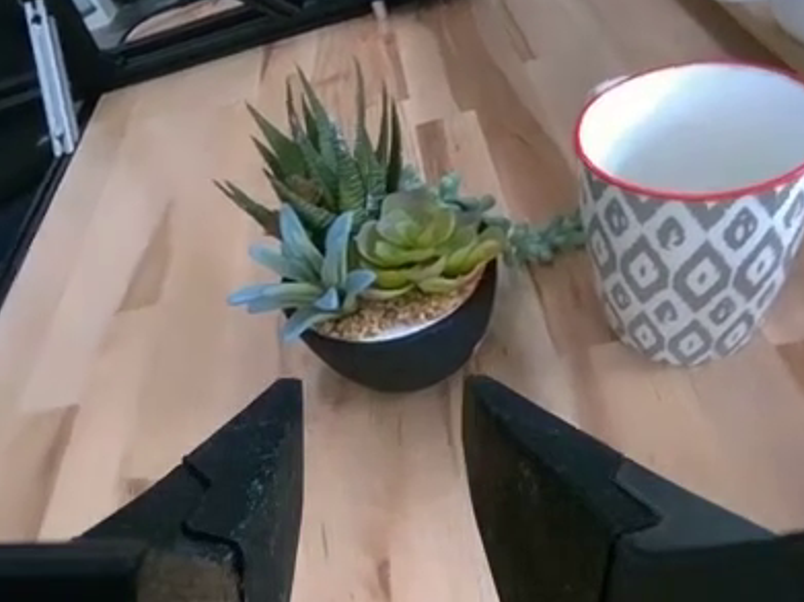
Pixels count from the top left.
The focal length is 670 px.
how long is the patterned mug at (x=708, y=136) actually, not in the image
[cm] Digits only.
12.2
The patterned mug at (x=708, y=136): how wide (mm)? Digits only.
78
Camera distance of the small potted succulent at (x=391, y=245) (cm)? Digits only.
28.6
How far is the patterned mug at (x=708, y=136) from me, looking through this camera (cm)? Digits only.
27.3
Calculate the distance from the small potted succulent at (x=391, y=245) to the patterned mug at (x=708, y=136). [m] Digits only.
0.137
